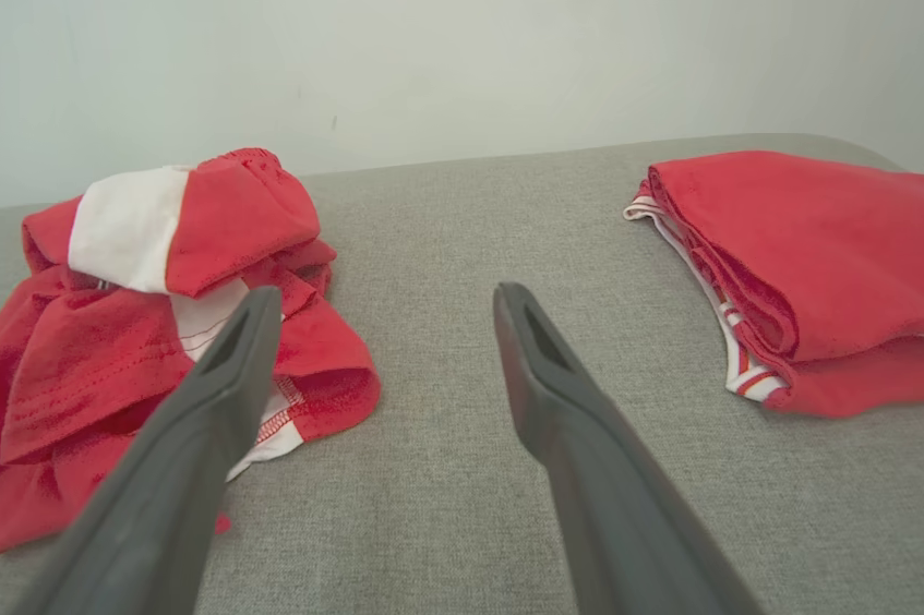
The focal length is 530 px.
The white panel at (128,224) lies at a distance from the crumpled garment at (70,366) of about 0.06 m.
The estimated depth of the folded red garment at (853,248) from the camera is 0.23 m.
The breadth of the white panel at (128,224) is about 0.04 m.
